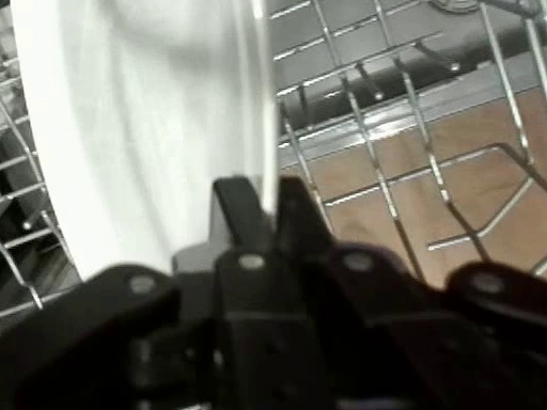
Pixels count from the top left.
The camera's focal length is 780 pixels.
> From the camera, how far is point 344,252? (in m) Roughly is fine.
0.14 metres
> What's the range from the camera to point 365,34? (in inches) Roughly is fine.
34 inches
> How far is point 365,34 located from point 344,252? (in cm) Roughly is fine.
76 centimetres
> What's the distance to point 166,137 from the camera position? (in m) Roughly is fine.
0.21 metres
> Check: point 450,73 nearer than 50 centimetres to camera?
no
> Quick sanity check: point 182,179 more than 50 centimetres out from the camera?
no
